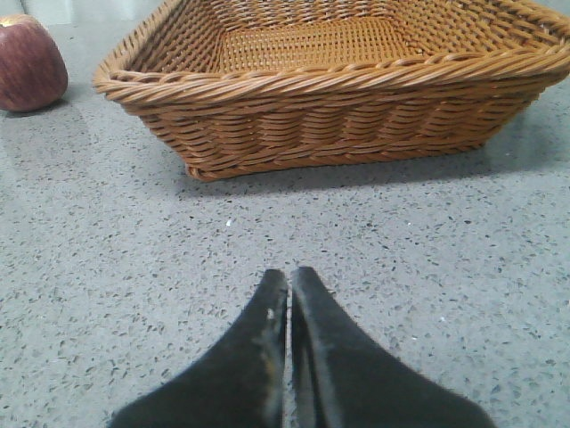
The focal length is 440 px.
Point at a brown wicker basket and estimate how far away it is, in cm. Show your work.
Location: (338, 80)
Edge pixels: (96, 90), (543, 90)
Apparent size = 543 - 96 = 447 px
Actual size: about 20.7 cm
Depth = focal length * actual size / apparent size = 440 * 20.7 / 447 = 20.4 cm
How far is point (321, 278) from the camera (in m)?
0.182
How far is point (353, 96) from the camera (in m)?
0.199
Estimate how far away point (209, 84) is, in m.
0.187
